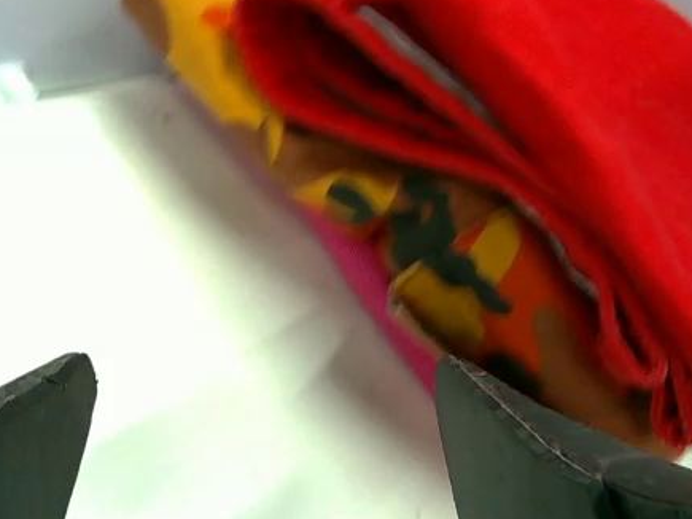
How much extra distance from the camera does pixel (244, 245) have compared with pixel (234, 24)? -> 35 mm
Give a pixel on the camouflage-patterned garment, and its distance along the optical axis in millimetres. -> (455, 255), 209 mm
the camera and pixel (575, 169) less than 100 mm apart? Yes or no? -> No
